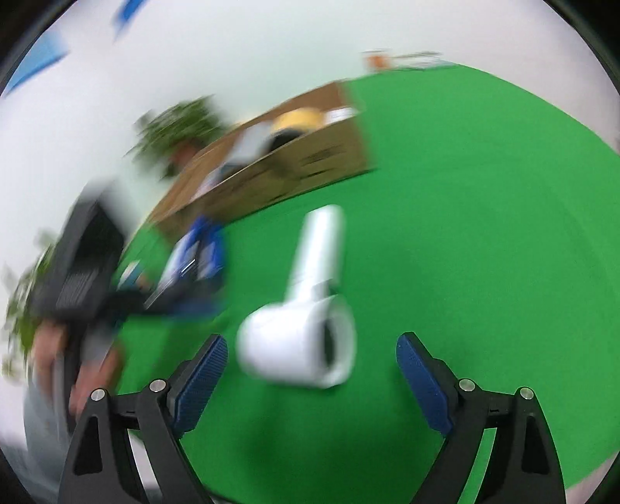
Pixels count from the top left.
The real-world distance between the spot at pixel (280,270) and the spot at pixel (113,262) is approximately 15 cm.
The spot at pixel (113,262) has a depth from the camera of 14 cm.
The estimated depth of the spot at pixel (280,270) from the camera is 23 cm.
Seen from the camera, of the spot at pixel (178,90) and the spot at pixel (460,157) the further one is the spot at pixel (178,90).
